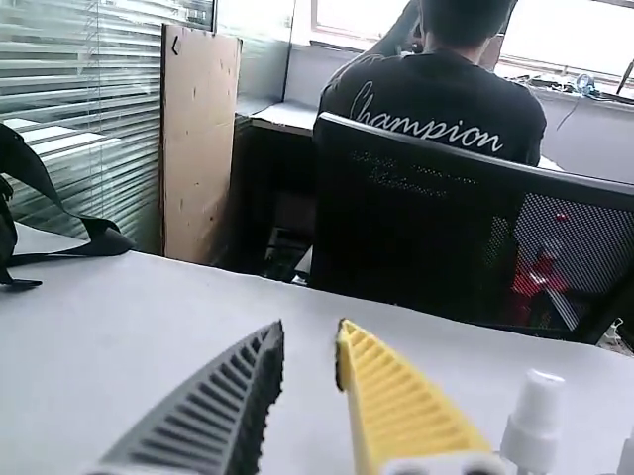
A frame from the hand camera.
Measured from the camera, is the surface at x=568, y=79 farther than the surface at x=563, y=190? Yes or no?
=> yes
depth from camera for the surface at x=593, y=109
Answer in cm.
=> 199 cm
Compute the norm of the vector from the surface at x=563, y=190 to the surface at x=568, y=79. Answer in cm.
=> 185 cm
